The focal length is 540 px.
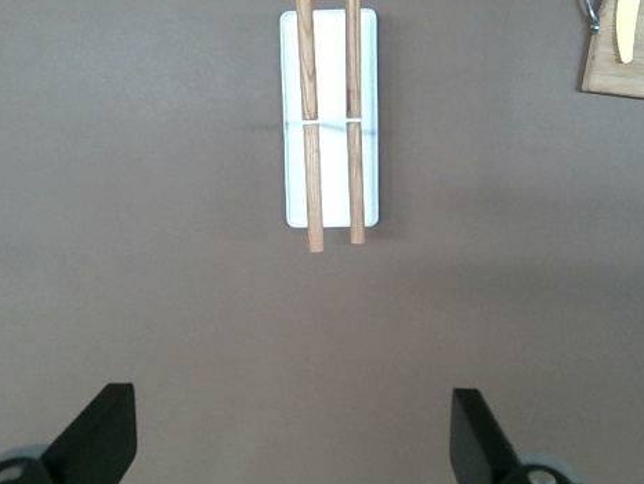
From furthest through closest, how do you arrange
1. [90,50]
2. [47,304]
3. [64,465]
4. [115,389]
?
1. [47,304]
2. [90,50]
3. [115,389]
4. [64,465]

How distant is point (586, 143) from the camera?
60.0 centimetres

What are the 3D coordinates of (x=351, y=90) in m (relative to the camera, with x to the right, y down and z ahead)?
(0.028, -0.144, 0.502)

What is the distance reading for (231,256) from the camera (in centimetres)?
64.5

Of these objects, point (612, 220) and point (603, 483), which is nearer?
point (612, 220)

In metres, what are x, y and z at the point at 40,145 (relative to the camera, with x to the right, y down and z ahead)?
(-0.330, -0.113, 0.624)

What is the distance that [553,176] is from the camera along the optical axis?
0.61 meters

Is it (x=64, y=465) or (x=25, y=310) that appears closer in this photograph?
(x=64, y=465)

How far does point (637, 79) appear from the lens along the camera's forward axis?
572 mm

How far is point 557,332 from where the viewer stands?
64.9cm

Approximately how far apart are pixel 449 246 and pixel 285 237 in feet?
0.64

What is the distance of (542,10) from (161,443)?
2.277 feet

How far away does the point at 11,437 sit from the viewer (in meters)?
0.71

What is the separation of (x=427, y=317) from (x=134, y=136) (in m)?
0.41

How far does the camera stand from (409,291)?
645 millimetres

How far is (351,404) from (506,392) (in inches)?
7.57

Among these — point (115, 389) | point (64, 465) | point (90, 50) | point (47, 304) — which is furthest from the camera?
point (47, 304)

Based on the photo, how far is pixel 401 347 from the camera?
661mm

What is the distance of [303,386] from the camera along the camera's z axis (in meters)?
0.68

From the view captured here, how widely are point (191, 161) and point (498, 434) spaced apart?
1.806 ft

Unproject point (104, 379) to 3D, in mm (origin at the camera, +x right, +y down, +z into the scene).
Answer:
(-275, 173, 685)

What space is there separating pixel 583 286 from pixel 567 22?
0.999ft

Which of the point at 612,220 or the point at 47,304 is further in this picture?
the point at 47,304
